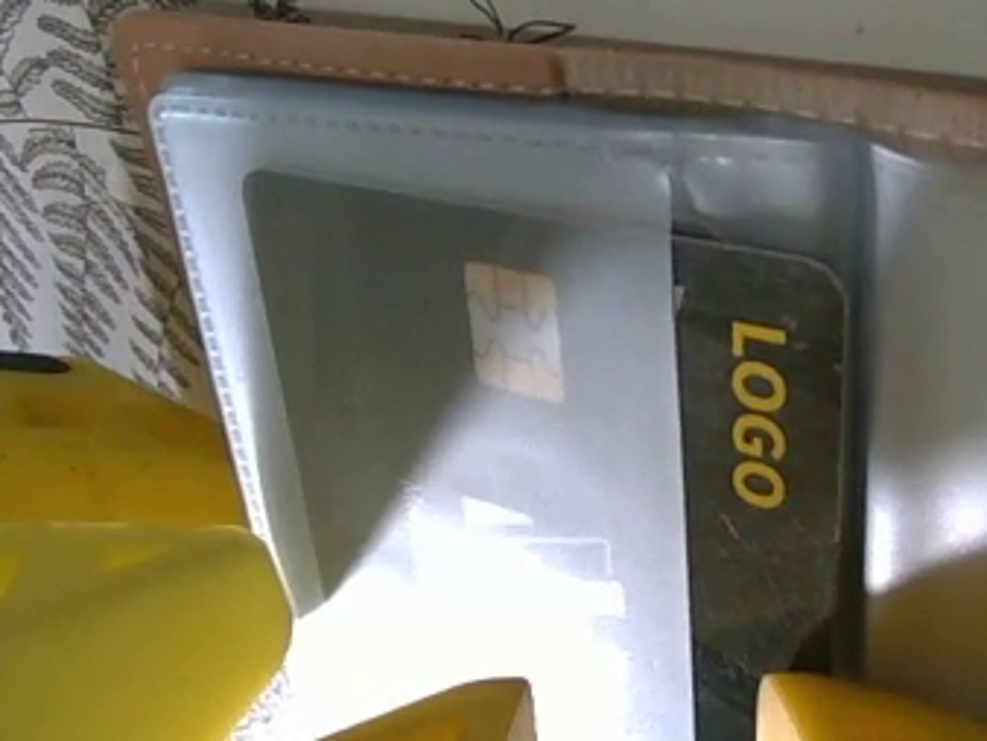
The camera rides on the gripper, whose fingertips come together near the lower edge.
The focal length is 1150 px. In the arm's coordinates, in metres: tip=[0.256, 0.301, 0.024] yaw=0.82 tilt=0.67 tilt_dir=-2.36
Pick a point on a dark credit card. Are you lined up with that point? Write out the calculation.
Dark credit card: at (757, 415)
Spot straight below the gripper: (696, 691)
Gap right in the image ≈ 0.006 m
Gap up in the image ≈ 0.029 m
Image right, in the arm's axes = (cos(yaw), sin(yaw)) = (cos(0.82), sin(0.82)) = (0.682, 0.731)
Image up, in the arm's axes = (-sin(yaw), cos(yaw)) = (-0.731, 0.682)
Move = gap right × image right + gap up × image up = 0.006 × (0.682, 0.731) + 0.029 × (-0.731, 0.682) = (-0.017, 0.024) m
Target = tip + move = (0.256, 0.301) + (-0.017, 0.024) = (0.239, 0.325) m
Distance to move = √((-0.017)² + 0.024²) = 0.029 m
Lined up (within 0.02 m)? 0.029 ≥ 0.02, so no
